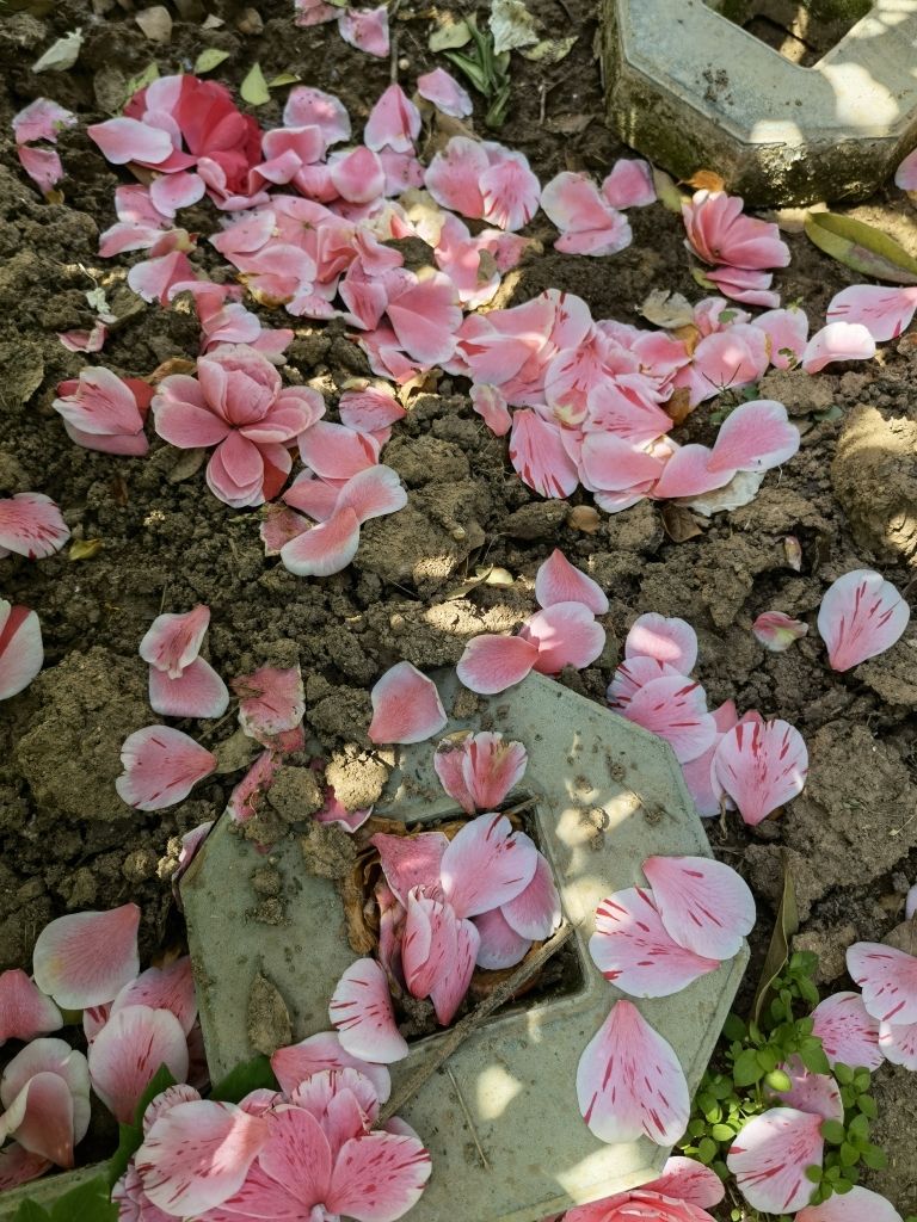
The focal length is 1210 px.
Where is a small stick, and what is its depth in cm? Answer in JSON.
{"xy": [474, 1020], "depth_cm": 39.9}
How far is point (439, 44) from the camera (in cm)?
60.2
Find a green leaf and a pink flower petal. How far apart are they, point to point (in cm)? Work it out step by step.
Green leaf: pixel (777, 944), depth ~ 43.0 cm
Pink flower petal: pixel (631, 1081), depth ~ 39.3 cm
Offset in the image plane ~ 6.7 cm
Depth offset = 43.0 - 39.3 = 3.7 cm
Straight-line distance = sqrt(offset in the image plane**2 + depth offset**2) = sqrt(6.7**2 + 3.7**2) = 7.7 cm
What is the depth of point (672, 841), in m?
0.42
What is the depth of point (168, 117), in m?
0.55
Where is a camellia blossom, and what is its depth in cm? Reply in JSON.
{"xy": [237, 421], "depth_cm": 46.1}
